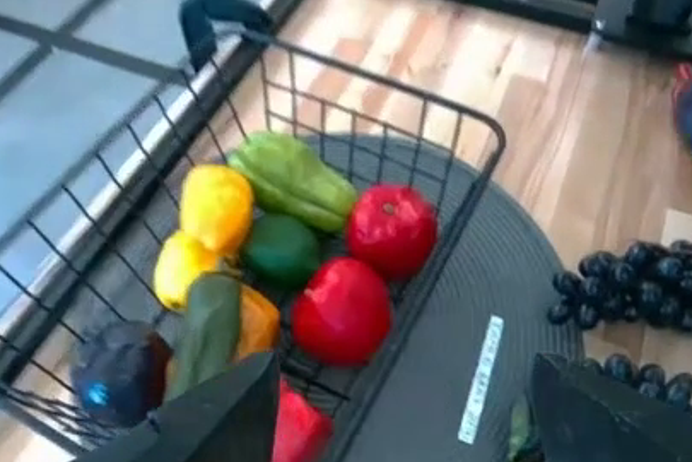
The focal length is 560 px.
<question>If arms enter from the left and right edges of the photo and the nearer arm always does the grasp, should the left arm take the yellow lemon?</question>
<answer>Yes.</answer>
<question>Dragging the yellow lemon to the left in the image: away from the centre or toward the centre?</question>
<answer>Away from the centre.</answer>
